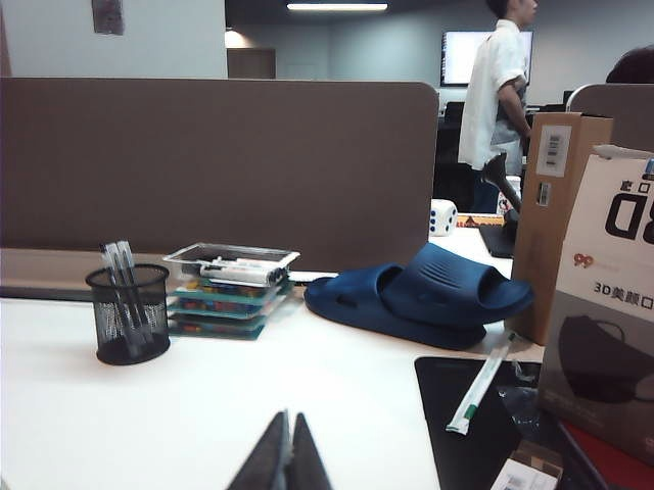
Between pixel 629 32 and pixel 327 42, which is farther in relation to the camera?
pixel 327 42

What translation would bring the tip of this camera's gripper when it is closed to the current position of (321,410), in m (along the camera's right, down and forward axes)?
(-0.002, 0.129, 0.366)

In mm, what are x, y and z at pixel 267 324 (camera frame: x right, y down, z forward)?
(-93, 114, 657)

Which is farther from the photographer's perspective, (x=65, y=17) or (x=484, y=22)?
(x=484, y=22)

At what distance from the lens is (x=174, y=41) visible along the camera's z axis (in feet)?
5.60

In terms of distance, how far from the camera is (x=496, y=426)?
436 millimetres

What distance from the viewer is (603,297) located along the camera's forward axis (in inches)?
15.36

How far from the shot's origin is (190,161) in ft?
2.56

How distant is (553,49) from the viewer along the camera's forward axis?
4.54 metres

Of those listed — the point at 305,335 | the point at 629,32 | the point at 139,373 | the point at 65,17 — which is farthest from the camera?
the point at 629,32

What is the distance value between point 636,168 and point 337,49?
5.15 m

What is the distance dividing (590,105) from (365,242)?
15.88 inches

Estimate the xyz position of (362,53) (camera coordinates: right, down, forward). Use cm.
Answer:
(31.8, -206.0, 505.2)

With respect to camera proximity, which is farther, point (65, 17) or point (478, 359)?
point (65, 17)

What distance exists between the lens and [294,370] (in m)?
0.54

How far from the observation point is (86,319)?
0.67 meters

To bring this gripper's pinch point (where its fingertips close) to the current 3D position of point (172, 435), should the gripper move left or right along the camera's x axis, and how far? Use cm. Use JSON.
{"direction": "left", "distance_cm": 13.7}

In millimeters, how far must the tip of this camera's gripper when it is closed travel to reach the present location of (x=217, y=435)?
368

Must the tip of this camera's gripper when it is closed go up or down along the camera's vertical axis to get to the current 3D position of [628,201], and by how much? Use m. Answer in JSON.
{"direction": "up", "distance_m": 0.070}

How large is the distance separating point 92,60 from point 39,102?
0.70 metres

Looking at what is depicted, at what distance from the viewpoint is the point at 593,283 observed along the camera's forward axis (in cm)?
39.7

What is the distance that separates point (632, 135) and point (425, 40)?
15.295 ft

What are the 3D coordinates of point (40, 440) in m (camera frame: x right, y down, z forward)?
(-0.259, 0.175, 0.411)

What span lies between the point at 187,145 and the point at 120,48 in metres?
0.93

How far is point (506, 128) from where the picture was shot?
94.64 inches

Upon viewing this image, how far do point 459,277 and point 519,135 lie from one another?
6.764ft

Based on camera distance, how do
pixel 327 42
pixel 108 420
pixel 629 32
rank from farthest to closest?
1. pixel 327 42
2. pixel 629 32
3. pixel 108 420
